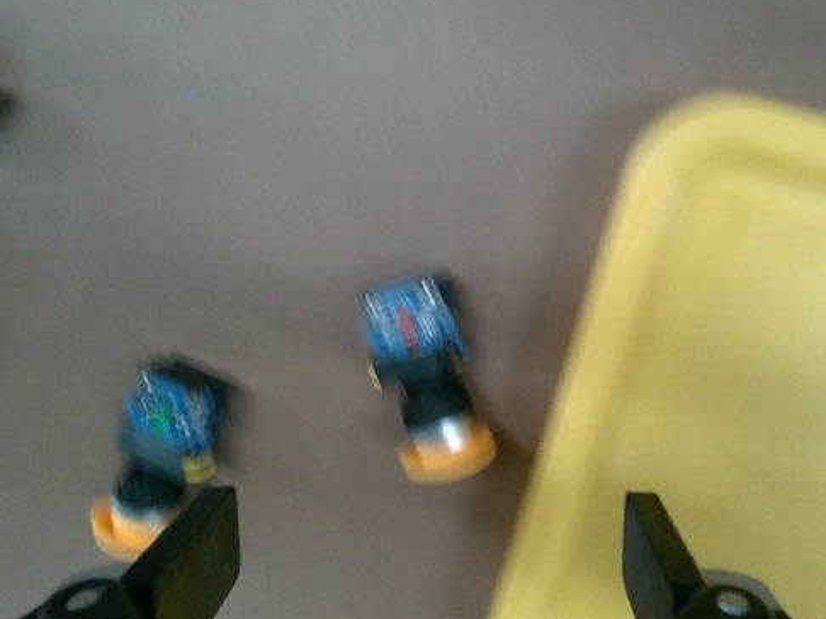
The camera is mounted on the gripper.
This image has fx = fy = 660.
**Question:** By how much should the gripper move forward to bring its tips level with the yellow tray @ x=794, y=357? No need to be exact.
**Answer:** Approx. 10cm

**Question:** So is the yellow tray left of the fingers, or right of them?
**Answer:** Right

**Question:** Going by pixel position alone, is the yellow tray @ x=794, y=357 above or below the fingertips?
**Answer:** Above

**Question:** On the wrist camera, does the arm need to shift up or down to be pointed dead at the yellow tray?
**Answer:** Up

